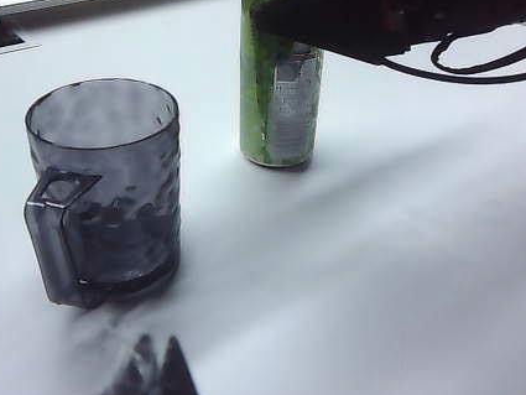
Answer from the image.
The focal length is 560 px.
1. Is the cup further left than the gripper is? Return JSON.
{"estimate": true}
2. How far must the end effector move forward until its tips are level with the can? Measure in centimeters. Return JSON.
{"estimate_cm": 27.1}
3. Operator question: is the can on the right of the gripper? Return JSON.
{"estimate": true}
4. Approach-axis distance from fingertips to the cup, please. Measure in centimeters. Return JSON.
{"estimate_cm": 14.7}
